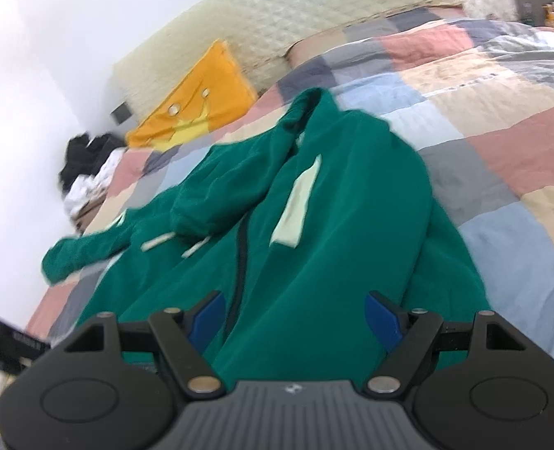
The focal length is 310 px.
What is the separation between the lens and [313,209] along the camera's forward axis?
325 millimetres

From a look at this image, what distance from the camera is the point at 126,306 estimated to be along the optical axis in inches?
14.72

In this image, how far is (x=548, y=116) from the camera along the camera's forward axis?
1.033ft

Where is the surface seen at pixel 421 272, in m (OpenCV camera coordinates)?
(0.116, 0.039, 0.226)

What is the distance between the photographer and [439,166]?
36.1 centimetres

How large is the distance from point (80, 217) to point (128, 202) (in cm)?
64.1

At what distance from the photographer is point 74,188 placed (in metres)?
1.200

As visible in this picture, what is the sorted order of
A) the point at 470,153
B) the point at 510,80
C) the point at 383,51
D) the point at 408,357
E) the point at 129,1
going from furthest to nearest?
1. the point at 129,1
2. the point at 383,51
3. the point at 510,80
4. the point at 470,153
5. the point at 408,357

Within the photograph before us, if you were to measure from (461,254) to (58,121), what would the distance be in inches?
72.31

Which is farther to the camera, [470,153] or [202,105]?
[202,105]

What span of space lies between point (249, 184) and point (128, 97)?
1.158 metres

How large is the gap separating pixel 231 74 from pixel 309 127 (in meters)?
0.724

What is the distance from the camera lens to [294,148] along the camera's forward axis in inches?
19.91

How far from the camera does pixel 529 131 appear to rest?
1.043 feet

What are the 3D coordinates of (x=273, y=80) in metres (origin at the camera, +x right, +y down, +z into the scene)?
(-0.020, -0.557, 1.093)

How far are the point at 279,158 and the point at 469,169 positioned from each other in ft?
0.938

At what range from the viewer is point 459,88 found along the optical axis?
0.506 meters

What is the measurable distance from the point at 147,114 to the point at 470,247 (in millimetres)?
1391

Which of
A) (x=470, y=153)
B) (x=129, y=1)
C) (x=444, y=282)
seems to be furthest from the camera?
(x=129, y=1)

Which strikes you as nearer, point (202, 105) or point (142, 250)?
point (142, 250)

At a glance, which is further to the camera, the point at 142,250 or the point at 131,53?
the point at 131,53

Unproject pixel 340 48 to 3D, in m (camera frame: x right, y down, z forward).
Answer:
(0.174, -0.501, 0.752)

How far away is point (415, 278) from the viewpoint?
0.225 m
